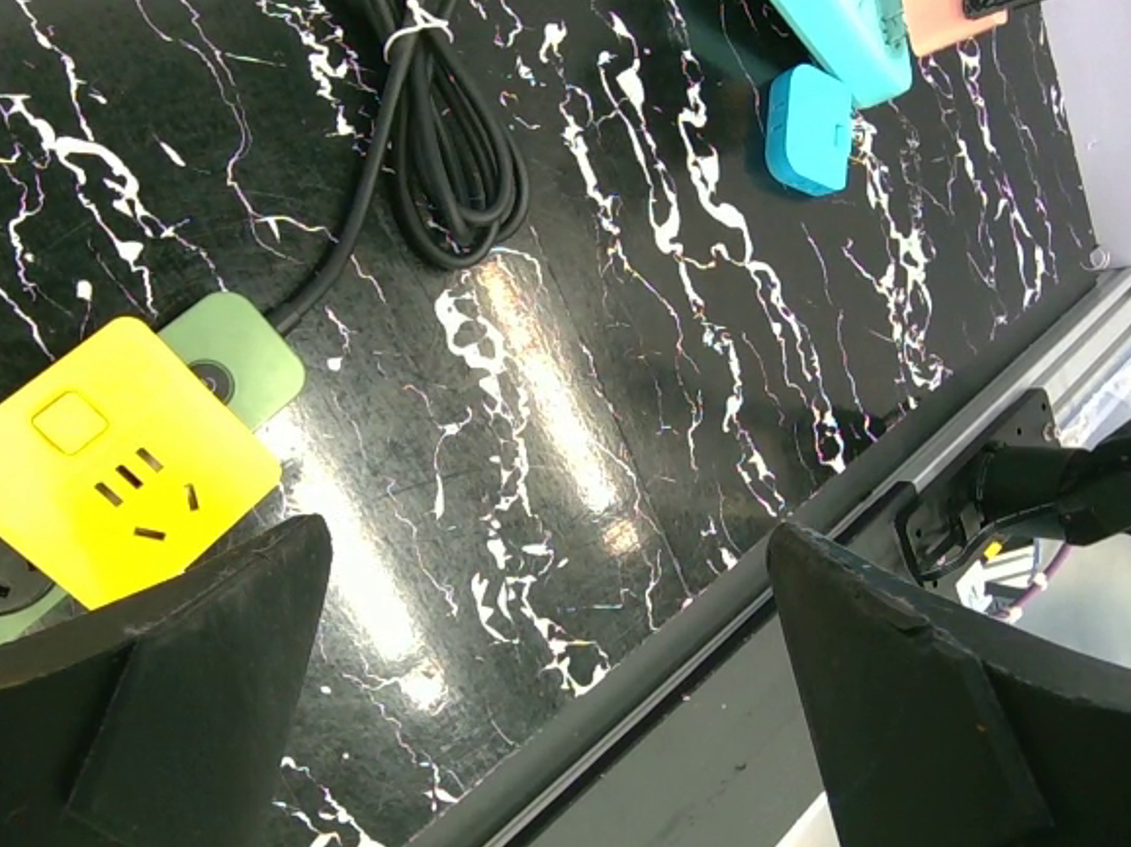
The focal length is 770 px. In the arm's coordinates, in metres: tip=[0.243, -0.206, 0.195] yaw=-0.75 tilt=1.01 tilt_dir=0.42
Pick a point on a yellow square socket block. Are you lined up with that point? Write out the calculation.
Yellow square socket block: at (112, 468)
Where the gripper would land if lowered straight down: (313, 498)
Gap right in the image ≈ -0.073 m
Gap up in the image ≈ 0.012 m
Image right, in the arm's axes = (cos(yaw), sin(yaw)) = (cos(-0.75), sin(-0.75)) = (0.732, -0.682)
Image up, in the arm's axes = (-sin(yaw), cos(yaw)) = (0.682, 0.732)
Move = gap right × image right + gap up × image up = -0.073 × (0.732, -0.682) + 0.012 × (0.682, 0.732) = (-0.045, 0.059) m
Goal = tip + move = (0.243, -0.206) + (-0.045, 0.059) = (0.198, -0.147) m
Distance to move = √((-0.045)² + 0.059²) = 0.074 m
Lined up (within 0.02 m)? 0.074 ≥ 0.02, so no
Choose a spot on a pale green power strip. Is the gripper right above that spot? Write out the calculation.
Pale green power strip: at (226, 341)
Where the gripper would land if lowered straight down: (313, 498)
Gap right in the image ≈ -0.038 m
Gap up in the image ≈ 0.056 m
Image right, in the arm's axes = (cos(yaw), sin(yaw)) = (cos(-0.75), sin(-0.75)) = (0.732, -0.682)
Image up, in the arm's axes = (-sin(yaw), cos(yaw)) = (0.682, 0.732)
Move = gap right × image right + gap up × image up = -0.038 × (0.732, -0.682) + 0.056 × (0.682, 0.732) = (0.010, 0.067) m
Goal = tip + move = (0.243, -0.206) + (0.010, 0.067) = (0.253, -0.139) m
Distance to move = √(0.010² + 0.067²) = 0.068 m
Lined up (within 0.02 m)? 0.068 ≥ 0.02, so no
